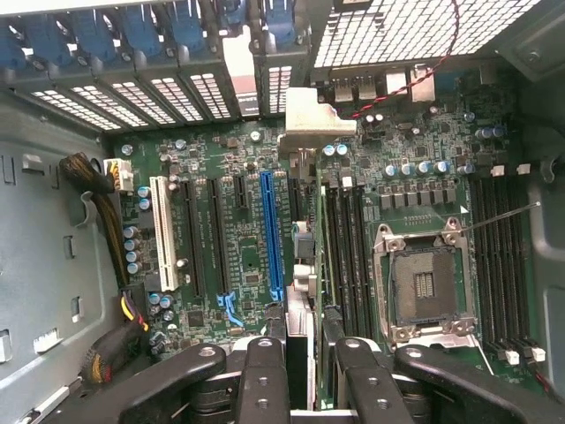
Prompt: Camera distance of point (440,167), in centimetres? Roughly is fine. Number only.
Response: 27

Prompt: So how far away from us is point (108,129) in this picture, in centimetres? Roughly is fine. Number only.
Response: 25

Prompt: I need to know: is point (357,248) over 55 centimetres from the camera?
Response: No.

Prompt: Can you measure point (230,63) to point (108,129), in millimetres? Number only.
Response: 132

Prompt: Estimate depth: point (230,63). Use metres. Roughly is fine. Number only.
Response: 0.17

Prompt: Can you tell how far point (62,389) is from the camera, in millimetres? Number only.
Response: 187

